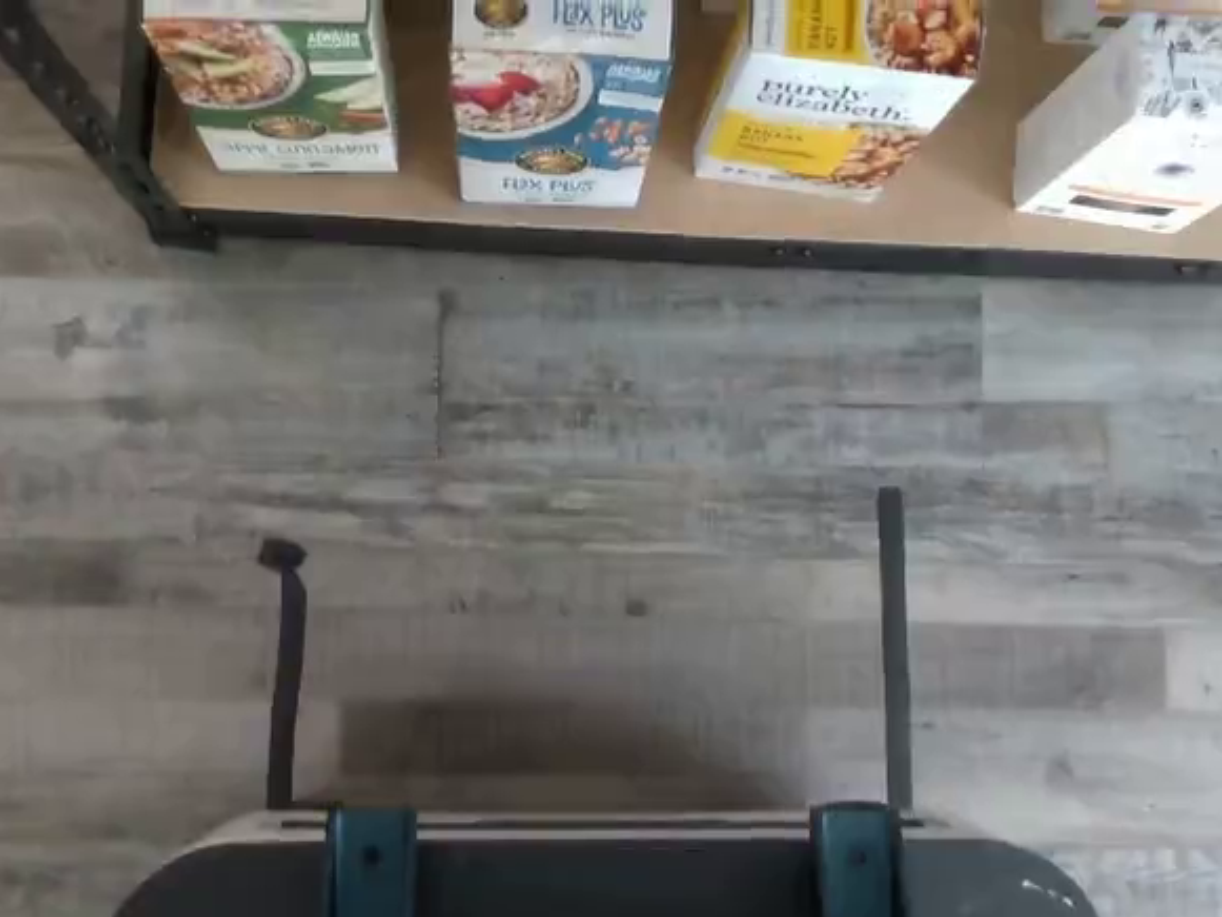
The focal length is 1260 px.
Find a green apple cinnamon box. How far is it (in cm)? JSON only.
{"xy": [284, 85], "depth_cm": 76.0}
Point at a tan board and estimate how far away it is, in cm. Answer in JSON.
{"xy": [953, 194], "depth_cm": 92.1}
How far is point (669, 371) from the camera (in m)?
0.98
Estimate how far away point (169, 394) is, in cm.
96.2
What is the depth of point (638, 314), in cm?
98.0
